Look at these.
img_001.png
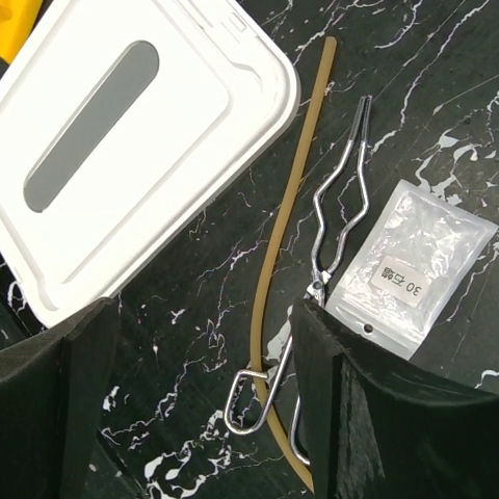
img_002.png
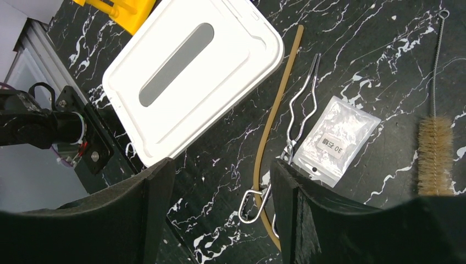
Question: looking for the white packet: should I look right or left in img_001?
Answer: Right

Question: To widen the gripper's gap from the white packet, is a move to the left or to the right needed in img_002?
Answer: Left

